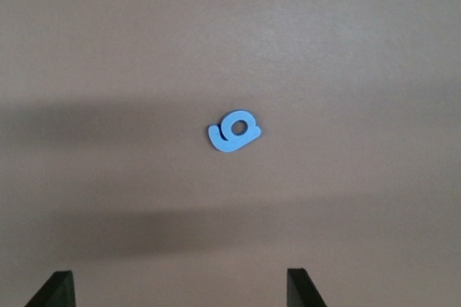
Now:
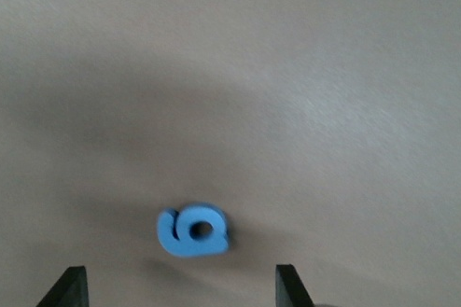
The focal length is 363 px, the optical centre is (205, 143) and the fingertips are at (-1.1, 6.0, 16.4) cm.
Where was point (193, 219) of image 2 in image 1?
[231, 122]
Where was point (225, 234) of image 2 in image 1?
[256, 123]
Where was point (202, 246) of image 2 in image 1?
[244, 137]
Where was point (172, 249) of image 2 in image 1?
[224, 148]
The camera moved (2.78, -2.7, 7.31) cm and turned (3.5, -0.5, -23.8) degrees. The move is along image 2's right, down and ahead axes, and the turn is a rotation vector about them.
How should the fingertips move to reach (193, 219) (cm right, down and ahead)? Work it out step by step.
In image 1: (231, 122)
Lens distortion: small
Without the rotation = (231, 122) rotated by (-3.5, 0.5, 23.8) degrees = (236, 156)
Shift in y = 156 − 219 = -63 px
Pixels from centre = 156 − 143 = 13 px
Depth = (focal length × move down − pixels from centre × move ahead) ÷ shift = (363 × (-2.7) − 13 × 7.31) ÷ (-63) = (-980.1 − 95.03) ÷ (-63) = -1075.13 ÷ (-63) = 17.1 cm
Right of the camera = (x − centre x) × depth ÷ focal length = (193 − 205) × 17.1 ÷ 363 = -0.6 cm
Down from the camera = (y − centre y) × depth ÷ focal length = (219 − 143) × 17.1 ÷ 363 = 3.6 cm
Offset = (right, down, depth) − fingertips = (-0.6, 3.6, 17.1) − (-1.1, 6.0, 16.4) = (0.5, -2.4, 0.7) cm
Is that point where the fingertips would close? no
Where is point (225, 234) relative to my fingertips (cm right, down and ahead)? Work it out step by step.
In image 1: (256, 123)
Lens distortion: small
Without the rotation = (256, 123) rotated by (-3.5, 0.5, 23.8) degrees = (258, 168)
Shift in y = 168 − 234 = -66 px
Pixels from centre = 168 − 143 = 25 px
Depth = (focal length × move down − pixels from centre × move ahead) ÷ shift = (363 × (-2.7) − 25 × 7.31) ÷ (-66) = (-980.1 − 182.75) ÷ (-66) = -1162.85 ÷ (-66) = 17.6 cm
Right of the camera = (x − centre x) × depth ÷ focal length = (225 − 205) × 17.6 ÷ 363 = 1.0 cm
Down from the camera = (y − centre y) × depth ÷ focal length = (234 − 143) × 17.6 ÷ 363 = 4.4 cm
Offset = (right, down, depth) − fingertips = (1.0, 4.4, 17.6) − (-1.1, 6.0, 16.4) = (2.1, -1.6, 1.2) cm
Is that point where the fingertips would close? maybe
